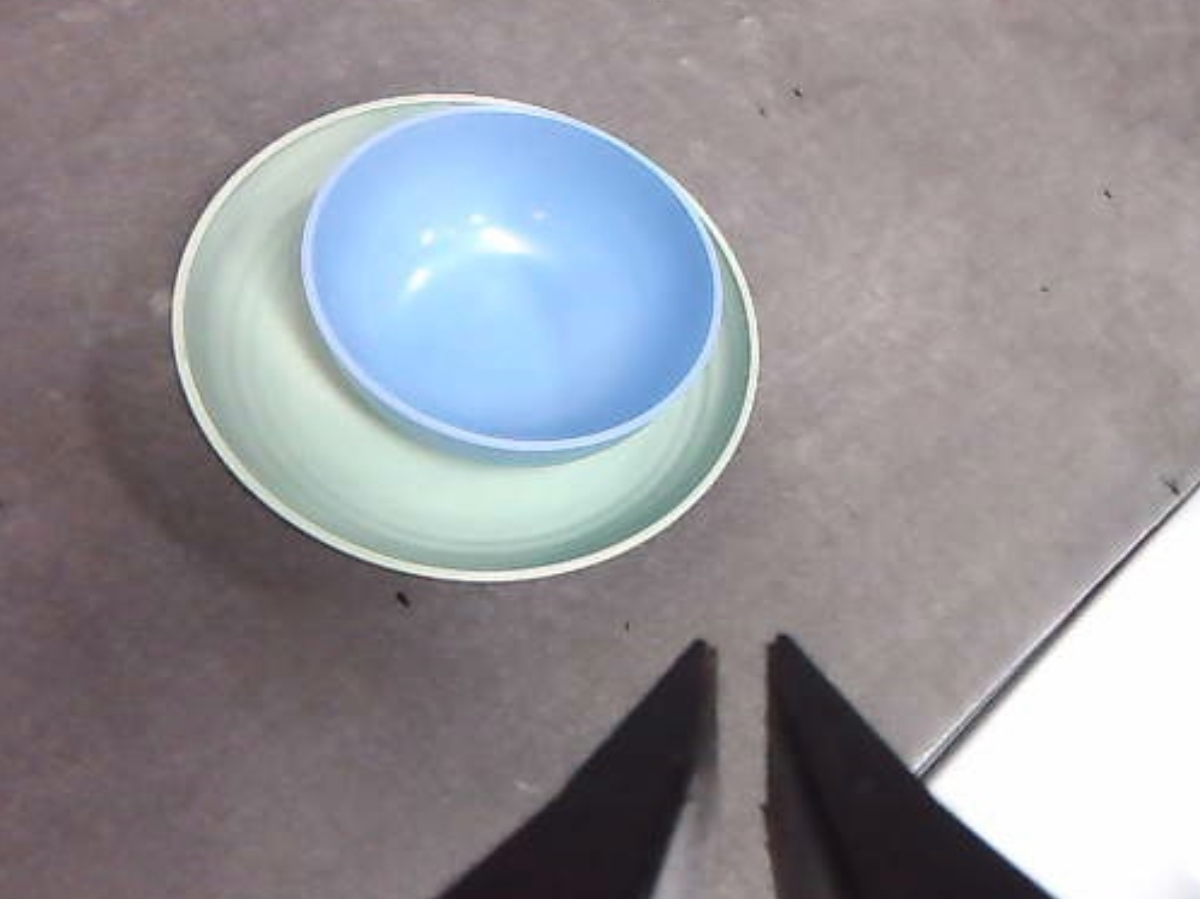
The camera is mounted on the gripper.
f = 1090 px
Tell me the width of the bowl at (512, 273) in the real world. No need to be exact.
14 cm
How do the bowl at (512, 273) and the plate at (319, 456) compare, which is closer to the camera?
the plate
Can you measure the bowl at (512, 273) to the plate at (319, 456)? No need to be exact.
10 cm
